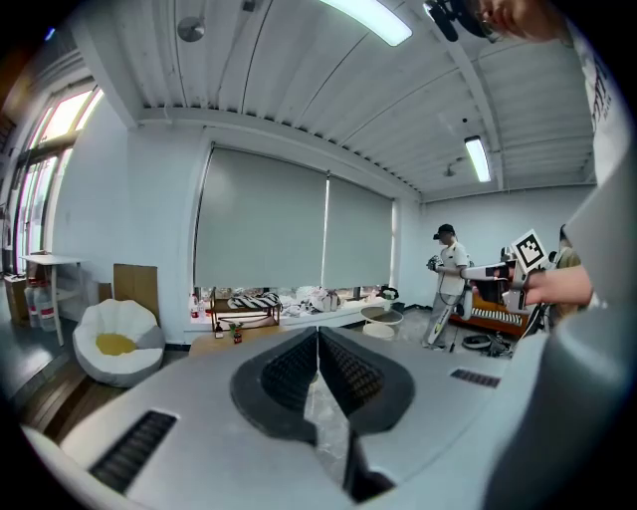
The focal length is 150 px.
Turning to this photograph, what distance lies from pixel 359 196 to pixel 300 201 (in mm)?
1208

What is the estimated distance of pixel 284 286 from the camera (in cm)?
204.4

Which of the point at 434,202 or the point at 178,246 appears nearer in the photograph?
the point at 178,246

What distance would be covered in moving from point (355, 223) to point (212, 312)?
2.445 meters

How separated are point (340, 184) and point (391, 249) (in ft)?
5.896

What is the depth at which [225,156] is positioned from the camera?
156.6 centimetres

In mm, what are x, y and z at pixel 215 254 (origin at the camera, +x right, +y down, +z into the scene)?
(-1245, -20, 1614)

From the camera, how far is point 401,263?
306.7 centimetres

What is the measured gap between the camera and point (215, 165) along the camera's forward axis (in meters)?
1.523

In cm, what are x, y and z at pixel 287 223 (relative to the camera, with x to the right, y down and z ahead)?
(-43.5, -44.9, 202.6)

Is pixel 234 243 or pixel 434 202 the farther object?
pixel 434 202

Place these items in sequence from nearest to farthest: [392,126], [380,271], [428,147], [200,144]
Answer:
[200,144]
[392,126]
[428,147]
[380,271]

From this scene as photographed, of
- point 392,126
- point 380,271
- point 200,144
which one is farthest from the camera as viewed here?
point 380,271

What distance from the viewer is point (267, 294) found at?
156.5 centimetres

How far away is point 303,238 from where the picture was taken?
2.151 meters

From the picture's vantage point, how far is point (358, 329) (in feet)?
7.892

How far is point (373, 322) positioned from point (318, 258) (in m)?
1.194

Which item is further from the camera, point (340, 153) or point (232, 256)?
point (340, 153)

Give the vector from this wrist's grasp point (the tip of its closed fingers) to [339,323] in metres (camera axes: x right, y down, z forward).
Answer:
(0.333, 1.031, 2.194)

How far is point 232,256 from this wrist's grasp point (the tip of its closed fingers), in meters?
1.929

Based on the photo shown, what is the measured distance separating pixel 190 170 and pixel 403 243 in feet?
12.591

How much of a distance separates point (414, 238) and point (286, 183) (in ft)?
10.344

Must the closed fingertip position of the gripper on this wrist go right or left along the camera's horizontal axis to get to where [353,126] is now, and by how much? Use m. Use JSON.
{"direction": "right", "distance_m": 0.448}

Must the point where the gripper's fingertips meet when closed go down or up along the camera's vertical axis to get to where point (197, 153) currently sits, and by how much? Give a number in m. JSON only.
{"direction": "up", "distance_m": 1.233}

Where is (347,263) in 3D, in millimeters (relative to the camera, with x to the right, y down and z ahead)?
(499, 125, 2553)

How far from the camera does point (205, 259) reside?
1558 millimetres

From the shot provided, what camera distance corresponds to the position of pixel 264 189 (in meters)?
1.845
